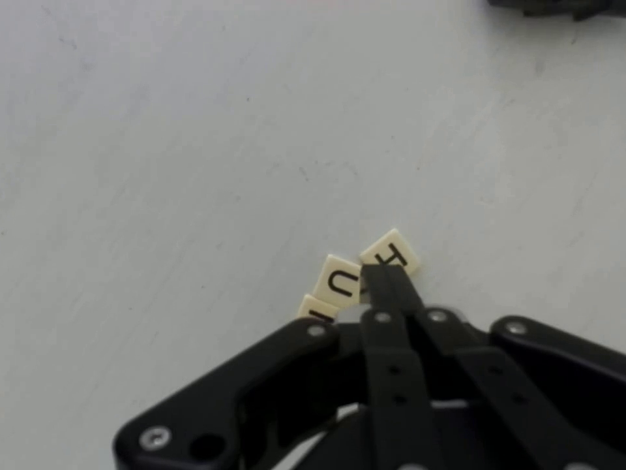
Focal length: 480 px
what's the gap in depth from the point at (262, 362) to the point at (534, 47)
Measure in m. 0.093
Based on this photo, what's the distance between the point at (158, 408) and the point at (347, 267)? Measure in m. 0.117
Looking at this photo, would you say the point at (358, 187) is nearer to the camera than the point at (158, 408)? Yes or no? no
